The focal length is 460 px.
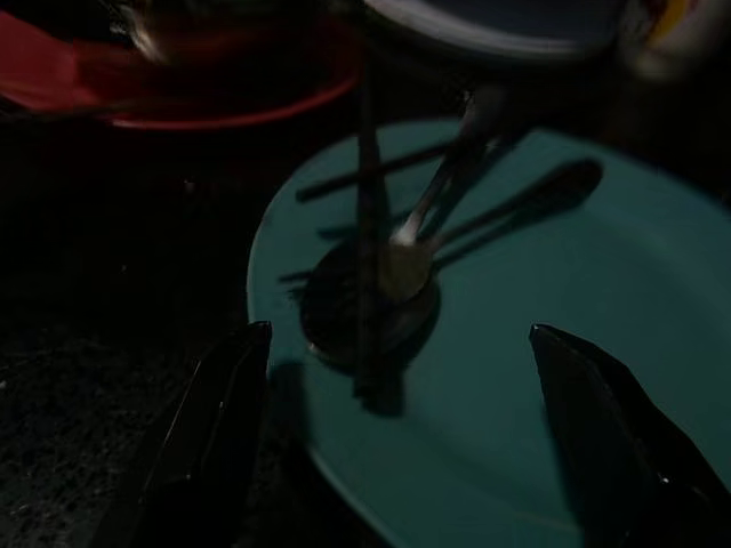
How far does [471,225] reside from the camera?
187 mm

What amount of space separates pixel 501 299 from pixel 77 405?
5.21 inches

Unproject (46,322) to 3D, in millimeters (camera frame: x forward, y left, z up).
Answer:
(133, 92, -17)

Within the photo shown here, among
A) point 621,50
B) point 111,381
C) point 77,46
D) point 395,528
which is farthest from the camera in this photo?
point 621,50

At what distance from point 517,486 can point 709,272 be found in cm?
13.3

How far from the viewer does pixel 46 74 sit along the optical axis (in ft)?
0.73

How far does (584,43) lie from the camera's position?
355mm

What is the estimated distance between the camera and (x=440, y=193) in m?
0.19

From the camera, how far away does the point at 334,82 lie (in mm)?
252

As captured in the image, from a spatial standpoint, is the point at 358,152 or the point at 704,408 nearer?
the point at 704,408

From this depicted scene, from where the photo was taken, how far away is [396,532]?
0.304 ft

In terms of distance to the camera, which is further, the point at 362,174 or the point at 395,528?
the point at 362,174

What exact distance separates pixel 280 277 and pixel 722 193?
234mm

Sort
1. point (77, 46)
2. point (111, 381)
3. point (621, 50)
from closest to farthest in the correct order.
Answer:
point (111, 381), point (77, 46), point (621, 50)

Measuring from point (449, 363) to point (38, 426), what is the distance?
0.358 feet

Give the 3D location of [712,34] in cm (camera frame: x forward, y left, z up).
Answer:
(34.3, -26.0, 17.1)

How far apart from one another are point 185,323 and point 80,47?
19.6 cm

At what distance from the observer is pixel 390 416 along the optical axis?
4.68 inches

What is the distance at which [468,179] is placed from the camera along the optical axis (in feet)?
0.68

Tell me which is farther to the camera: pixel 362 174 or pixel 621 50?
pixel 621 50

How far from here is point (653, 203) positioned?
0.687ft

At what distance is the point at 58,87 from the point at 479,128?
0.665ft

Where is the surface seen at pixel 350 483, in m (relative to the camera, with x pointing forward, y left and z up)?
(0.097, 0.003, -0.046)
